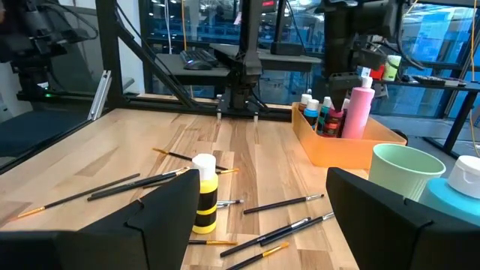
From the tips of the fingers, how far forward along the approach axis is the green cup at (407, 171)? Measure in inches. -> 6.0 in.
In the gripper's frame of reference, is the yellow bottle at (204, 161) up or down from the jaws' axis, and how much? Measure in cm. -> Down 7.0 cm.
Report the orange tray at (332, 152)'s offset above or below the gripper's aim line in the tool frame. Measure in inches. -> Down 5.6 in.
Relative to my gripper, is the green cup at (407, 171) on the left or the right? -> Right.
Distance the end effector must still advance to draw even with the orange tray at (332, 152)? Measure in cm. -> 33.5 cm.
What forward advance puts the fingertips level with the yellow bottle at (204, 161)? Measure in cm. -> 15.1 cm.
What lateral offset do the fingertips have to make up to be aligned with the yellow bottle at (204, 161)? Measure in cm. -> Left 5.6 cm.
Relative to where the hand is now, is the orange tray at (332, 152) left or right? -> Right.
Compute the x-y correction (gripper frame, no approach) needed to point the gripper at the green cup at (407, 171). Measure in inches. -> Right 7.1 in, down 3.3 in.
